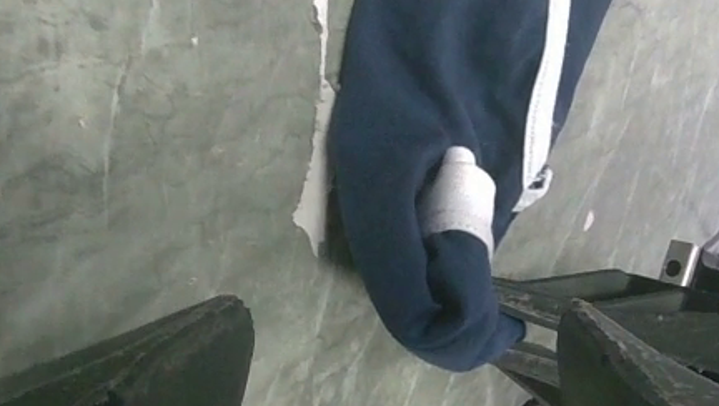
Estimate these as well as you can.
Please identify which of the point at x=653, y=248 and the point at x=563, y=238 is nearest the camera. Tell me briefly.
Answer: Closer: the point at x=563, y=238
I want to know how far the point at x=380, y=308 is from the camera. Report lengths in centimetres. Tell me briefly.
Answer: 16.4cm.
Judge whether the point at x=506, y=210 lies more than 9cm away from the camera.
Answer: Yes.
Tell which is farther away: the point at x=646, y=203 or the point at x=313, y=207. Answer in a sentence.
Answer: It's the point at x=646, y=203.
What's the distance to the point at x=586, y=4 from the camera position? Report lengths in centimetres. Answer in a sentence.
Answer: The camera is 20.7cm from the point at x=586, y=4.
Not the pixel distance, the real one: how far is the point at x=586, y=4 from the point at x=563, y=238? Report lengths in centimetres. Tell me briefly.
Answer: Close to 11.0cm.
